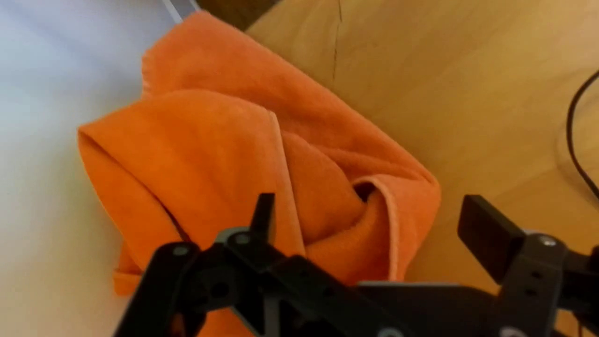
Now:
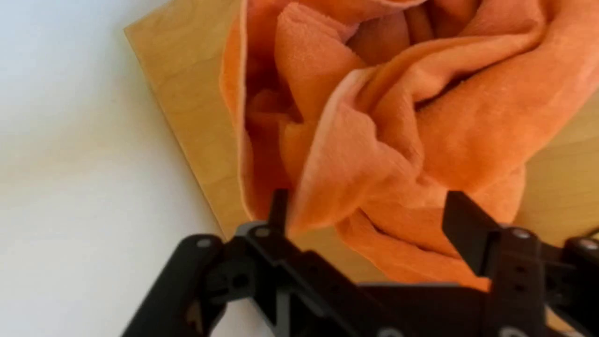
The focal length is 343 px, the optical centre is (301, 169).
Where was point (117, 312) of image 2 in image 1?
out of view
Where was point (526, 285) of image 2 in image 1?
on the gripper
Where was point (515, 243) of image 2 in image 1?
on the gripper
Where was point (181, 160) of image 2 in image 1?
hidden
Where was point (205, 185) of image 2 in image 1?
hidden
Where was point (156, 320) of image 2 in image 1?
on the gripper
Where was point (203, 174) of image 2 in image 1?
hidden
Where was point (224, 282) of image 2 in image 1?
on the gripper
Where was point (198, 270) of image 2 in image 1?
on the gripper
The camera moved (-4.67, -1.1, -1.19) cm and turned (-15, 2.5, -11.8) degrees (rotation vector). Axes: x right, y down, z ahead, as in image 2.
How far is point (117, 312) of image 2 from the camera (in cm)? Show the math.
Same point in image 1: out of view, so can't triangulate
Depth by eye ≈ 37.4 cm
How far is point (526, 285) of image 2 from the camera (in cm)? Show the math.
Same point in image 1: it moves with the camera, so can't triangulate
Depth by eye ≈ 8.7 cm
